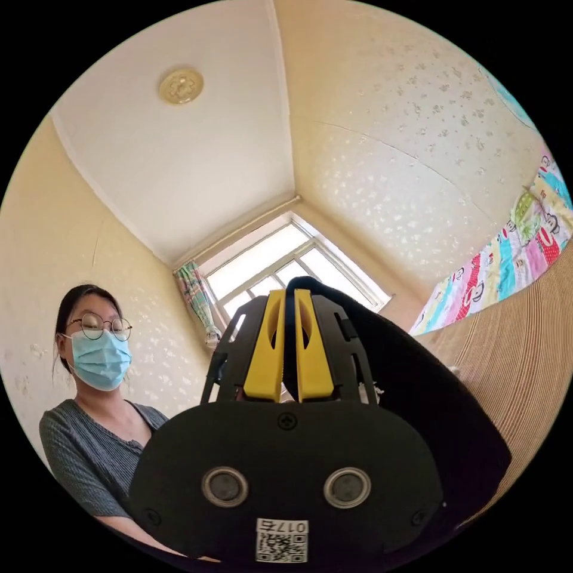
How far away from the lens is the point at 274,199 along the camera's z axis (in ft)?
8.39

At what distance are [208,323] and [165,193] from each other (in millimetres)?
1700

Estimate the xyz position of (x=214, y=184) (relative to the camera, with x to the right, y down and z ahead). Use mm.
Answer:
(-902, -1401, 1804)

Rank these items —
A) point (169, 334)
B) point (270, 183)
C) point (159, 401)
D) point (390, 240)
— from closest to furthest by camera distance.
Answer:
point (159, 401) < point (169, 334) < point (390, 240) < point (270, 183)

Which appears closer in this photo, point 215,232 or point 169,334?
point 169,334

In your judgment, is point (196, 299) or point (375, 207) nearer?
point (375, 207)

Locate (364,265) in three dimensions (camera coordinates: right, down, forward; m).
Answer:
(1.058, -0.351, 2.038)

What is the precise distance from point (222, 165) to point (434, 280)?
9.175 feet

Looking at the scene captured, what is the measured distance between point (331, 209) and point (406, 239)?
1188 millimetres

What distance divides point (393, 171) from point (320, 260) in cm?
155.0

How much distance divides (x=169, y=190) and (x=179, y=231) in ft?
2.15

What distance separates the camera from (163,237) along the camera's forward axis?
6.382ft

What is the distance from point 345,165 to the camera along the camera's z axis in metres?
1.49

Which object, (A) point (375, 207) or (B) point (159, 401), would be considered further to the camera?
(A) point (375, 207)

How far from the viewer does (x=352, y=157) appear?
4.439 ft

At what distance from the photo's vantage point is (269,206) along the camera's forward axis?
8.701 feet

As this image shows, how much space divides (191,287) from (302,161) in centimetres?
241.5

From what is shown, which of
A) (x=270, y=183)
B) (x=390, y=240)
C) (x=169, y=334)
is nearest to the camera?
(x=169, y=334)

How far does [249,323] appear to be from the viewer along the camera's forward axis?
88mm

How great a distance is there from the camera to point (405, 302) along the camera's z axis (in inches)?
67.60

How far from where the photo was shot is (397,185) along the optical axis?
3.837 feet

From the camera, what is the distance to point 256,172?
6.443 feet

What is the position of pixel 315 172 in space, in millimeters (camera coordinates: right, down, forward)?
(437, -1667, 1948)
